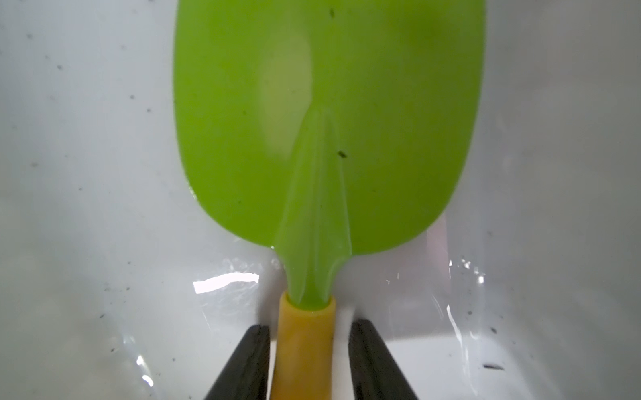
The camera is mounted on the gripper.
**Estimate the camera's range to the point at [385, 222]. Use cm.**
8.1 cm

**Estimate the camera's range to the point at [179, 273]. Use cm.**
9.1 cm

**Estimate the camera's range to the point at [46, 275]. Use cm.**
7.9 cm

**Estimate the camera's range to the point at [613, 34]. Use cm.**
6.6 cm

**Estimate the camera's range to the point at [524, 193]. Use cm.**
8.2 cm

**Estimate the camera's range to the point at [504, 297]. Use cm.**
9.4 cm

